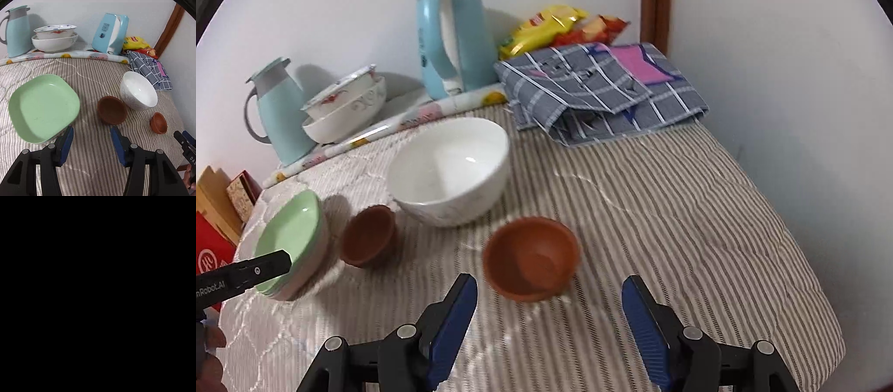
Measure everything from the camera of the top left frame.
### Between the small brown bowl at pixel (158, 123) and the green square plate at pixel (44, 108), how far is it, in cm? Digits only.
32.5

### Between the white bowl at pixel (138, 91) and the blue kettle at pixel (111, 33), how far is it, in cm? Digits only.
25.5

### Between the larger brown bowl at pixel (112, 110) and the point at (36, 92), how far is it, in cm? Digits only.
19.1

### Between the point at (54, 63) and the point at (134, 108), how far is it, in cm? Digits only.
29.2

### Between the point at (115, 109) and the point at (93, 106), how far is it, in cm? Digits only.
5.3

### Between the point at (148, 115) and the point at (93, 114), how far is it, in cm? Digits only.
18.3

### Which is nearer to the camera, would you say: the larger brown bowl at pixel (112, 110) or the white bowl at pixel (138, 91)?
larger brown bowl

